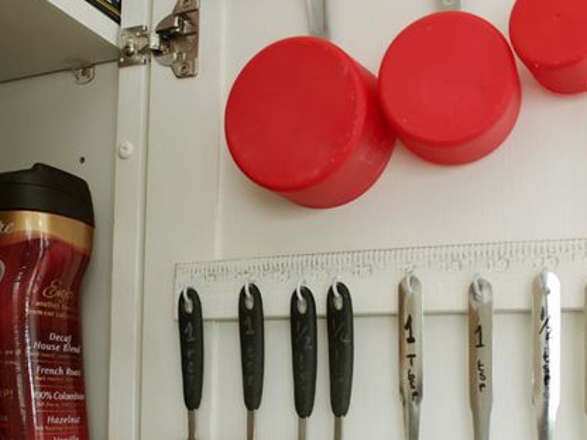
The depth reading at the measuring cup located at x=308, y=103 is 72.7 centimeters.
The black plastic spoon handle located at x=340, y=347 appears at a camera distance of 75.7 centimeters.
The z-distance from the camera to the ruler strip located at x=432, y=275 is 74.4 centimeters.
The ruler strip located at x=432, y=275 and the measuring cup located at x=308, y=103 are 12.5 centimeters apart.
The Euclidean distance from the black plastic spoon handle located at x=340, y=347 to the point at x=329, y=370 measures 1.8 centimeters.
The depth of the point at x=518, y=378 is 73.1 centimeters.
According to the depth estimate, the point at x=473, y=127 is 69.9 centimeters from the camera.
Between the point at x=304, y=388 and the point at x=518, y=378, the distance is 13.2 centimeters.
